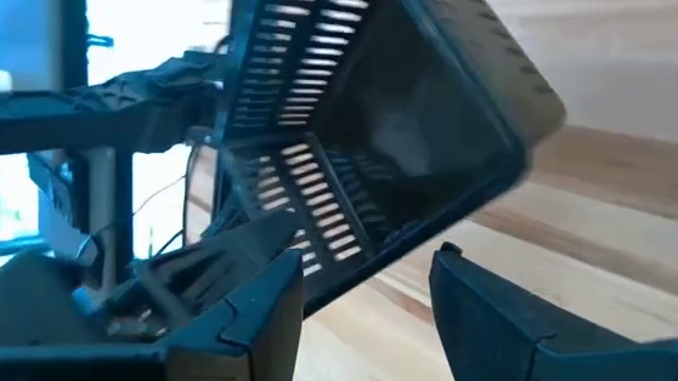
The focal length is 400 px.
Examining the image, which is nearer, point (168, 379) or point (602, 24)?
point (168, 379)

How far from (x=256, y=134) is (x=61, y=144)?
22.2 centimetres

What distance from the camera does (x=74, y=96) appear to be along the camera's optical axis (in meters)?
0.34

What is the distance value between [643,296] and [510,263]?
0.08 meters

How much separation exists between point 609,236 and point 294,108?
219 millimetres

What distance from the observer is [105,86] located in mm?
374

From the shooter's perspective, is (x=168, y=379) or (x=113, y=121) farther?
(x=113, y=121)

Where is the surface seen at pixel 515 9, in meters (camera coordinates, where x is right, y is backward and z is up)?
(0.128, -0.287, 0.131)

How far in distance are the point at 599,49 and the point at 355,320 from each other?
31.6 centimetres

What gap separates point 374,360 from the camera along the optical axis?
400 mm

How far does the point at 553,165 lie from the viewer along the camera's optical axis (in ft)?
0.91

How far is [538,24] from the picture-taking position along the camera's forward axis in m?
0.28

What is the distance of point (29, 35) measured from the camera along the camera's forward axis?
697 millimetres

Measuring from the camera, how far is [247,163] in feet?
0.70

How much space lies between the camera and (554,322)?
0.217 ft

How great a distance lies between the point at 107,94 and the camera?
366 mm

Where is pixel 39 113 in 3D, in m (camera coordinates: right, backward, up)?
(-0.241, -0.310, 0.062)

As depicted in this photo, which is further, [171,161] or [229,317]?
[171,161]

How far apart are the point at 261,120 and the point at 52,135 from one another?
0.22 meters

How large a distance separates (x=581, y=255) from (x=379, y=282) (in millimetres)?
179

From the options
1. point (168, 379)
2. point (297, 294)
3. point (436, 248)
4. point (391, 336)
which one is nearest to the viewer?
point (168, 379)

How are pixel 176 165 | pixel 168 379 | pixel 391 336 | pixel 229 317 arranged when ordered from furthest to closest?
pixel 176 165 > pixel 391 336 > pixel 229 317 > pixel 168 379

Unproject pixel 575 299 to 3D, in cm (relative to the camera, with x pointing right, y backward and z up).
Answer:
(16.4, -27.4, -7.6)
